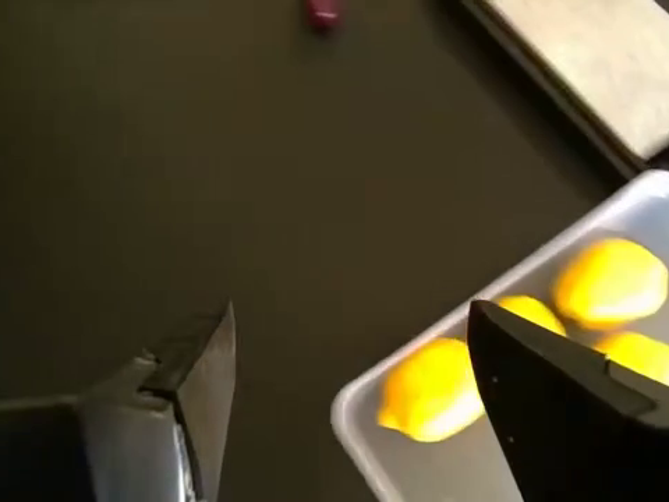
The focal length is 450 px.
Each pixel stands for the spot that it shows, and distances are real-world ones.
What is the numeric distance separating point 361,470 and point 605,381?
0.826 feet

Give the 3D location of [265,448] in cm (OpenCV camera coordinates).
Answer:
(-4.4, 12.7, 28.9)

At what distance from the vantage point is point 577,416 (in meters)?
0.065

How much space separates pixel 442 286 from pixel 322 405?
0.380ft

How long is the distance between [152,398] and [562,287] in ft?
0.945

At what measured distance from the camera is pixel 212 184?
1.126 feet

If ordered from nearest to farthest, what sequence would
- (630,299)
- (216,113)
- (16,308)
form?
(630,299)
(16,308)
(216,113)

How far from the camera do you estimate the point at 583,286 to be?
0.922 feet

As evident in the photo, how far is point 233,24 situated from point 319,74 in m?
0.093

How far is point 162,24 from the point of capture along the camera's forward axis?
1.282 ft

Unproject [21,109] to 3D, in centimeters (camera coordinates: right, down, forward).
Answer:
(-26.0, -11.7, 36.4)

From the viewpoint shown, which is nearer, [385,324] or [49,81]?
[385,324]

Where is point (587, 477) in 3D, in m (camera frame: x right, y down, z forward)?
(0.035, 0.032, 0.064)

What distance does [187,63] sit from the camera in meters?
0.378

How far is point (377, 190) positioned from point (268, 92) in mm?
123

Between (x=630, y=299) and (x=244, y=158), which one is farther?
(x=244, y=158)

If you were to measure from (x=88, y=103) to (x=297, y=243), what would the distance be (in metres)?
0.214

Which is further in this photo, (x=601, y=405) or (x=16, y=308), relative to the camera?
(x=16, y=308)

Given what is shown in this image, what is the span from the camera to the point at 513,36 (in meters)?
0.371

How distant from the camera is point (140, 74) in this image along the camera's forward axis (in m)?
0.374

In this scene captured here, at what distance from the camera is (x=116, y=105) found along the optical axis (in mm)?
365

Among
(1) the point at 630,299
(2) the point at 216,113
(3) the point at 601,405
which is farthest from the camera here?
(2) the point at 216,113

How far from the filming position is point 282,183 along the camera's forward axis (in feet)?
1.128
